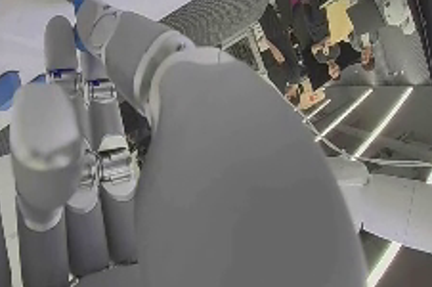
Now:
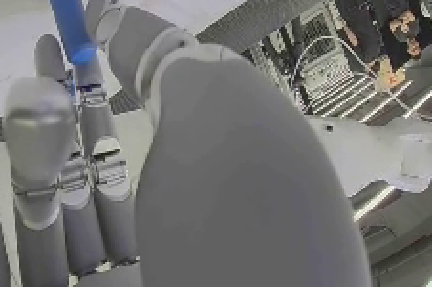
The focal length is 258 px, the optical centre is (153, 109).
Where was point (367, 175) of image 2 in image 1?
hidden
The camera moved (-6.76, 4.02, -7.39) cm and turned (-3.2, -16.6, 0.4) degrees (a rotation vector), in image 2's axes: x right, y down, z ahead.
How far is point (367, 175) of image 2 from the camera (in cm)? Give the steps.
In image 1: hidden, so can't triangulate
Depth ≈ 34.4 cm
